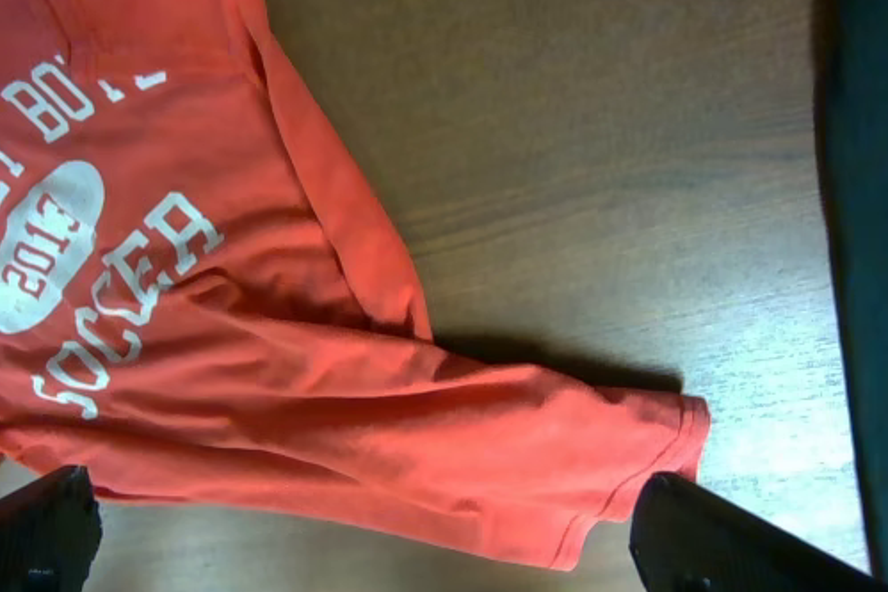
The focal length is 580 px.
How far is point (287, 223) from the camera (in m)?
0.351
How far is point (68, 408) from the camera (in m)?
0.415
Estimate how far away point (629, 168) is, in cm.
31.7
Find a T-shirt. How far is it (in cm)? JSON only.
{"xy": [111, 288], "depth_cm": 38.2}
